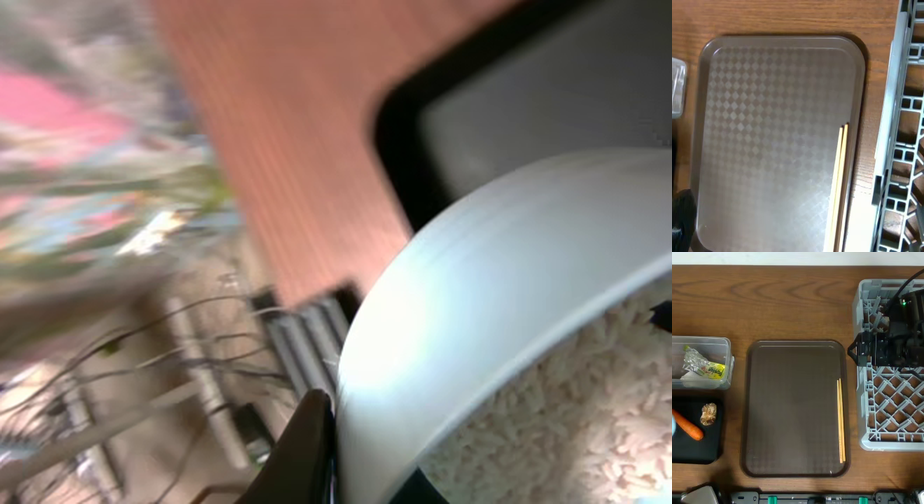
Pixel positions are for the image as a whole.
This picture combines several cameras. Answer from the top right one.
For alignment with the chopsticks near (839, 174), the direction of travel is right.
